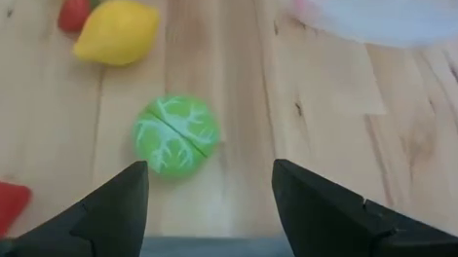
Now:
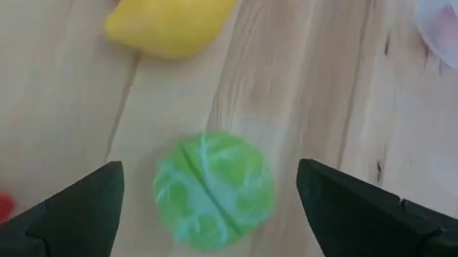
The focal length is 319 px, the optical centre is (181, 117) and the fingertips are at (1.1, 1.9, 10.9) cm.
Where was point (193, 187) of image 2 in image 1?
[159, 125]
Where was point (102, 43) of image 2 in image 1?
[73, 69]
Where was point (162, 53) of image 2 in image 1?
[118, 61]
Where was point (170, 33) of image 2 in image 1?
[120, 43]
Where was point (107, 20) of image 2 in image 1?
[74, 48]
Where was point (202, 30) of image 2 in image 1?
[143, 38]
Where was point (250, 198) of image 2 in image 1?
[199, 122]
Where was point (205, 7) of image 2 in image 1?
[142, 24]
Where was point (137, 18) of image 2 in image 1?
[95, 41]
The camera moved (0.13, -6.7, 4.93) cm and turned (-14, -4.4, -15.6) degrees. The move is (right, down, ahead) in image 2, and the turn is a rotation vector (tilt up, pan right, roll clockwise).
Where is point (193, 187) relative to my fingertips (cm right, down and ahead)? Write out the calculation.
In image 1: (159, 125)
Lens distortion: small
With the camera's turn undone = (159, 125) rotated by (14, 4.4, 15.6) degrees = (193, 44)
Disparity in y = 44 - 187 = -143 px
Pixels from centre = 44 - 117 = -73 px
Depth = (focal length * move down - pixels from centre * move ahead) / disparity = (319 * (-6.7) - (-73) * 4.93) / (-143) = (-2137.3 - (-359.89)) / (-143) = -1777.41 / (-143) = 12.4 cm
Right of the camera = (x - centre x) * depth / focal length = (193 - 181) * 12.4 / 319 = 0.5 cm
Down from the camera = (y - centre y) * depth / focal length = (187 - 117) * 12.4 / 319 = 2.7 cm
Offset = (right, down, depth) - fingertips = (0.5, 2.7, 12.4) - (1.1, 1.9, 10.9) = (-0.6, 0.8, 1.5) cm
Is that point where the fingertips would close? maybe
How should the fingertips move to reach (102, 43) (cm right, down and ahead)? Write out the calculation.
In image 1: (73, 69)
Lens distortion: small
With the camera's turn undone = (73, 69) rotated by (14, 4.4, 15.6) degrees = (121, -39)
Disparity in y = -39 - 43 = -82 px
Pixels from centre = -39 - 117 = -156 px
Depth = (focal length * move down - pixels from centre * move ahead) / disparity = (319 * (-6.7) - (-156) * 4.93) / (-82) = (-2137.3 - (-769.08)) / (-82) = -1368.22 / (-82) = 16.7 cm
Right of the camera = (x - centre x) * depth / focal length = (102 - 181) * 16.7 / 319 = -4.1 cm
Down from the camera = (y - centre y) * depth / focal length = (43 - 117) * 16.7 / 319 = -3.9 cm
Offset = (right, down, depth) - fingertips = (-4.1, -3.9, 16.7) - (1.1, 1.9, 10.9) = (-5.2, -5.8, 5.8) cm
Is that point where the fingertips would close? no
